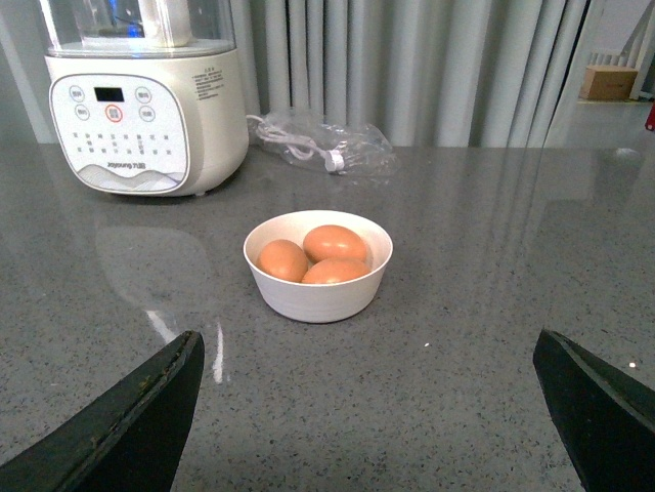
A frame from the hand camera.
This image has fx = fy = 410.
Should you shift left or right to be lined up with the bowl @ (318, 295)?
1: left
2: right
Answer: 1
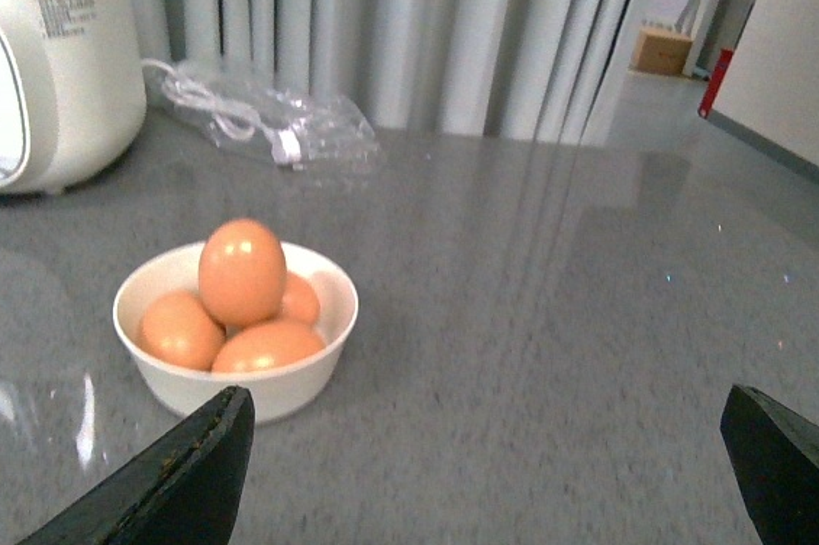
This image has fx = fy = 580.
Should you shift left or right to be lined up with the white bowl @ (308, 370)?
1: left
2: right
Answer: 1
